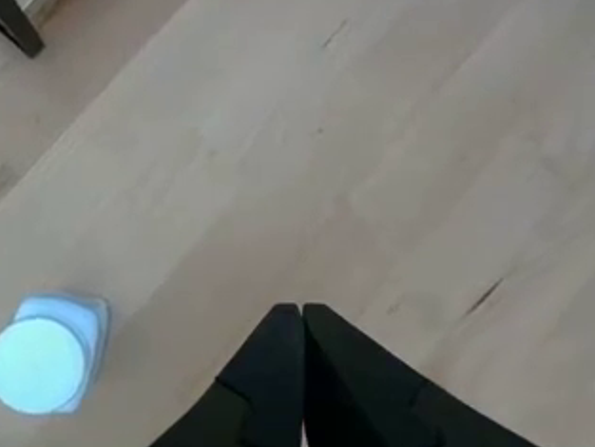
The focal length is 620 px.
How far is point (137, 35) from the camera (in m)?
0.343
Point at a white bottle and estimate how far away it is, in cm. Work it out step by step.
Position in the image: (46, 354)
Edges: (17, 409), (78, 297)
Span in pixels = √((78 - 17)² + (409 - 297)²) = 128 px
Actual span ≈ 5.5 cm
Distance from the camera = focal length × actual span / span in pixels = 620 × 5.5 / 128 = 26.6 cm
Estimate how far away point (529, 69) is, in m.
0.365
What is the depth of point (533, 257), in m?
0.361
